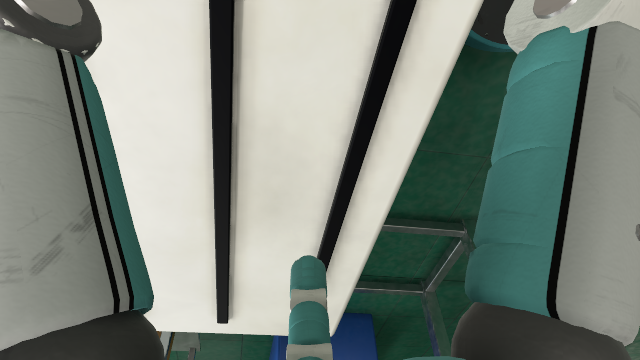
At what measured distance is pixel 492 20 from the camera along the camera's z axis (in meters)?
1.03

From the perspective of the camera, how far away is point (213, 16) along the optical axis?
0.39 metres

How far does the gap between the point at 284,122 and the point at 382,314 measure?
8.235 feet

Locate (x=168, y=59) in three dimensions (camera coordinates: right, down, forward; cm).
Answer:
(-16.8, -13.3, 43.5)

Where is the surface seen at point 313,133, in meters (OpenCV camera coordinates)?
(-0.009, -0.061, 0.515)

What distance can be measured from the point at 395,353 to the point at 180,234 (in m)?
3.04

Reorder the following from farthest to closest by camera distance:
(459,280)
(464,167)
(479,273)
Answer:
(459,280) > (464,167) > (479,273)

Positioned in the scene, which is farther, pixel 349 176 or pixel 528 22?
pixel 349 176

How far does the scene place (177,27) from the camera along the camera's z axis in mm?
410

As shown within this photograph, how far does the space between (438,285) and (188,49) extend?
2229mm

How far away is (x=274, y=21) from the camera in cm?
41.0

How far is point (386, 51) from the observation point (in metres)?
0.42

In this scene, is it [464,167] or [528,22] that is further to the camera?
[464,167]

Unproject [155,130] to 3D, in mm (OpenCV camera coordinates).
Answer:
(-210, -63, 502)

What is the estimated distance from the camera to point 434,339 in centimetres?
219.1

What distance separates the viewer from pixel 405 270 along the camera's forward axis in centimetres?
235.6

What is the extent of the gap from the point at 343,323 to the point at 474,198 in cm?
128.0

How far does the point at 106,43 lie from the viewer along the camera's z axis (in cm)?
41.9

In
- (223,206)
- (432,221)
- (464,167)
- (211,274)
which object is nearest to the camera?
(223,206)

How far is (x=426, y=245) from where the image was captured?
218.3 cm

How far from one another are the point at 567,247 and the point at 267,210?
23.17 inches

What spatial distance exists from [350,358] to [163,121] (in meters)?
2.36

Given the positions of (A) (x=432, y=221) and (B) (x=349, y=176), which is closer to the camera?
(B) (x=349, y=176)
